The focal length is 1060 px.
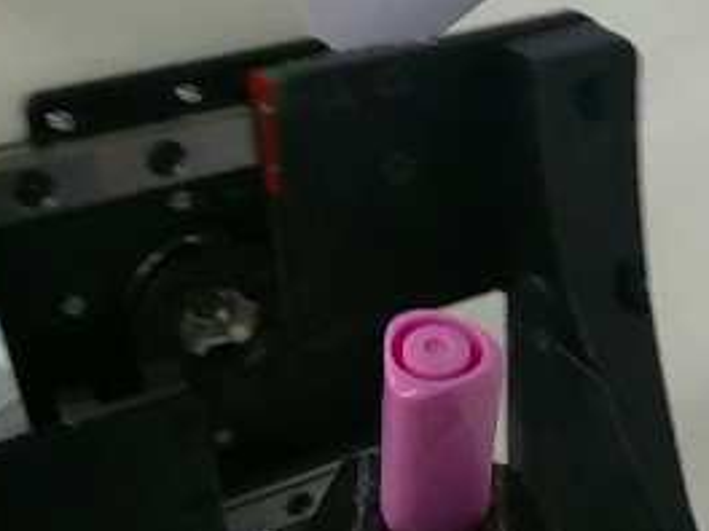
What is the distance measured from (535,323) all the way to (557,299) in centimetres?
1.1

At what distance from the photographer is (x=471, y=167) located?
17.8 cm

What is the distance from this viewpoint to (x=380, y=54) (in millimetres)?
164

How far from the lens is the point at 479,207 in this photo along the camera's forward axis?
18.2 cm

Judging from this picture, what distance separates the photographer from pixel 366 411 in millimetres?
191

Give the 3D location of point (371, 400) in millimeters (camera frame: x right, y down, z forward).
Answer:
(3, 25, 190)

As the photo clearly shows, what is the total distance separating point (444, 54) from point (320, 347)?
0.052m

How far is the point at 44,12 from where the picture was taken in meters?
0.155

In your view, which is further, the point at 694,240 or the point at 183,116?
the point at 694,240

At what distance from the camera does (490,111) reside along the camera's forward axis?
17.5cm

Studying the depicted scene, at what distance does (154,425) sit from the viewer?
0.532ft

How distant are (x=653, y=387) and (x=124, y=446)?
85 millimetres

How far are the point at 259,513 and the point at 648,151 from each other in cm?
47.3

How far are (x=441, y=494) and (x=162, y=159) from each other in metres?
0.075

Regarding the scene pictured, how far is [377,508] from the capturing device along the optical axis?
0.391 feet

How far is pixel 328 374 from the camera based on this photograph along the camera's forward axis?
0.183 m

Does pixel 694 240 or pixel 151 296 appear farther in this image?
pixel 694 240

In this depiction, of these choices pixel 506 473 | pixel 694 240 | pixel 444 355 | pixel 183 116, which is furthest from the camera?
pixel 694 240

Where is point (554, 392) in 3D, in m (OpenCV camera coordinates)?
(0.035, 0.022, 0.180)

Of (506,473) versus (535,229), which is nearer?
(506,473)

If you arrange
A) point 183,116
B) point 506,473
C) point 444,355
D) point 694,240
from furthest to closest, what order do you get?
point 694,240 → point 183,116 → point 506,473 → point 444,355

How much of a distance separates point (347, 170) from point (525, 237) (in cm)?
3.3

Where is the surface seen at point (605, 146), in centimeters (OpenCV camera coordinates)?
(4.1, -1.9, 17.0)
